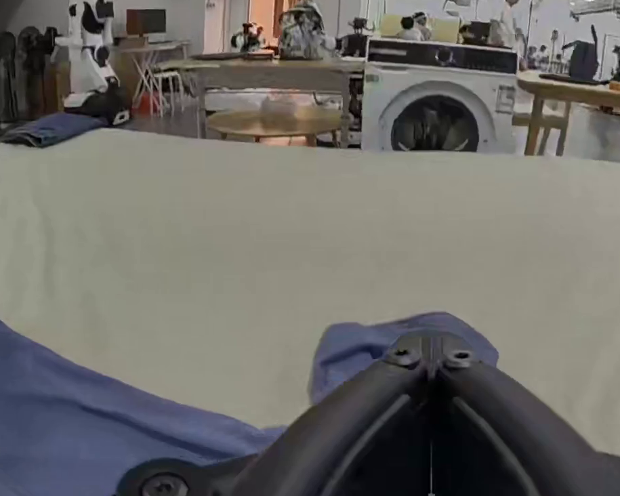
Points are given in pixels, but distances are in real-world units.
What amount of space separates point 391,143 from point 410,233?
1.005m

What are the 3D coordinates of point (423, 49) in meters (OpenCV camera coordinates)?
(0.390, -0.725, 1.232)

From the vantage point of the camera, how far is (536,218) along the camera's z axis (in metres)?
0.570

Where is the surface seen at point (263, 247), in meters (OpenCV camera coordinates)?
(-0.066, 0.001, 0.548)

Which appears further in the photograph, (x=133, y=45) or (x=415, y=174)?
(x=133, y=45)

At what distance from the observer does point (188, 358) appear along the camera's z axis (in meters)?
0.374

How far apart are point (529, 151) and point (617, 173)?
698 mm

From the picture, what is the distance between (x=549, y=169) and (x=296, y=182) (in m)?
0.597

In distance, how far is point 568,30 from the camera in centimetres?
551.3

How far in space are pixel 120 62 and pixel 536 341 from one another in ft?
17.173

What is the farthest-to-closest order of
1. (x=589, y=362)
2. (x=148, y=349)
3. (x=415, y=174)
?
(x=415, y=174) → (x=148, y=349) → (x=589, y=362)

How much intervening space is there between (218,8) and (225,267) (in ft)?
21.595

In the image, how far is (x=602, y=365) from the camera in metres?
0.295

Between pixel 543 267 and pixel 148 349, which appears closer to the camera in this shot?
pixel 148 349

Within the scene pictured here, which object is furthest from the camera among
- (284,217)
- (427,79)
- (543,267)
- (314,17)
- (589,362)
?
(314,17)

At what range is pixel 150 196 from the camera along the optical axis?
27.61 inches

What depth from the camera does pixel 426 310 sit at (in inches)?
16.23

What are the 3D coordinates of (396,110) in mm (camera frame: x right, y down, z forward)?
(319, -524, 1384)

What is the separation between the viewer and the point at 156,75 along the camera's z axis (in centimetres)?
423.7

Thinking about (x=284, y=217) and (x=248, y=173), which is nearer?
(x=284, y=217)

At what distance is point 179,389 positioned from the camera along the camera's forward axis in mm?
340

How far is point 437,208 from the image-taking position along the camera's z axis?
62.9 cm

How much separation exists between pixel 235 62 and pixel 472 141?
107.6 cm
